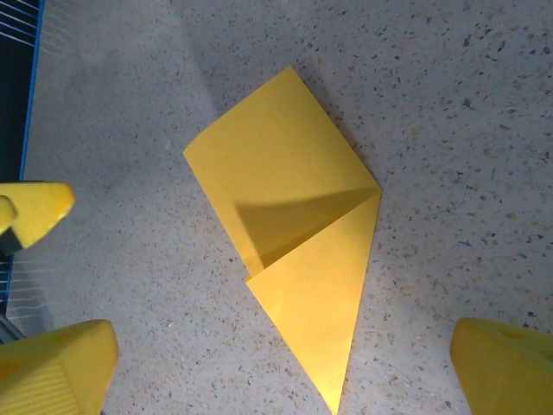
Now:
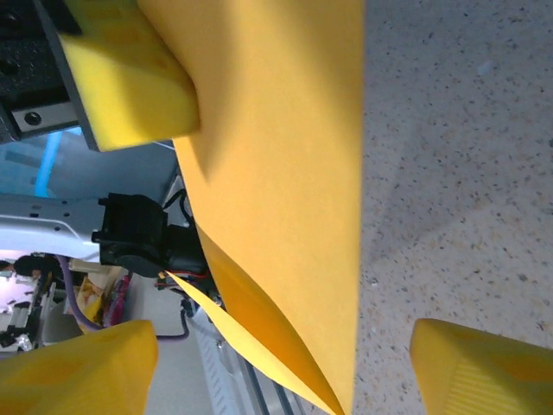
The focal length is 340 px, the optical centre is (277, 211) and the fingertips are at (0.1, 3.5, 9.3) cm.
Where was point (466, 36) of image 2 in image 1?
[153, 130]
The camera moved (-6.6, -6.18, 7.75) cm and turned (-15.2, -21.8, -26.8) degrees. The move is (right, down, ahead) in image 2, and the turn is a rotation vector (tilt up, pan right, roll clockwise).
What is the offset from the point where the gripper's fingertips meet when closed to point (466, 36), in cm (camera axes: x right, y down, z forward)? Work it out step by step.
Match in image 1: (153, 130)
Lens distortion: small
Without the rotation = (153, 130) rotated by (15.2, 21.8, 26.8) degrees = (352, 12)
Shift in x = 352 - 466 = -114 px
Pixels from centre = 352 - 277 = 75 px
Depth = (focal length · move right - pixels from centre · move ahead) / shift = (340 · (-6.6) - 75 · 7.75) / (-114) = (-2244 - 581.25) / (-114) = -2825.25 / (-114) = 24.8 cm
Right of the camera ≈ 14.0 cm
Down from the camera ≈ -13.0 cm
Offset = (right, down, depth) - fingertips = (14.0, -13.0, 24.8) - (0.1, 3.5, 9.3) = (13.9, -16.5, 15.5) cm
Would the fingertips close on that exact spot? no
